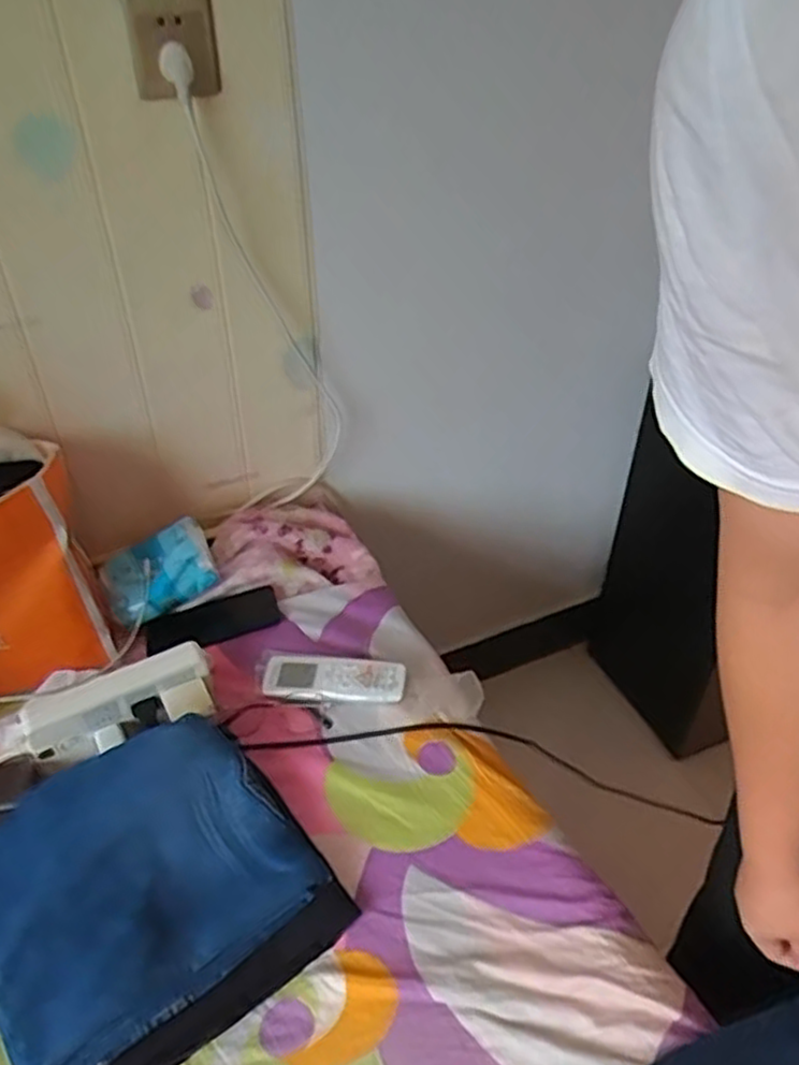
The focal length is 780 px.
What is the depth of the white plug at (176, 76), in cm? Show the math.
Opposite edges: (159, 50), (191, 96)
True size across the line of sight ~ 5.5 cm
Size in the image = sqrt((191 - 159)**2 + (96 - 50)**2) = 56 px
Depth = focal length * true size / size in the image = 780 * 5.5 / 56 = 76.6 cm
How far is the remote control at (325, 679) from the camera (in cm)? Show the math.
Opposite edges: (262, 677), (406, 683)
True size across the line of sight ~ 16.2 cm
Size in the image = sqrt((406 - 262)**2 + (683 - 677)**2) = 144 px
Depth = focal length * true size / size in the image = 780 * 16.2 / 144 = 87.8 cm
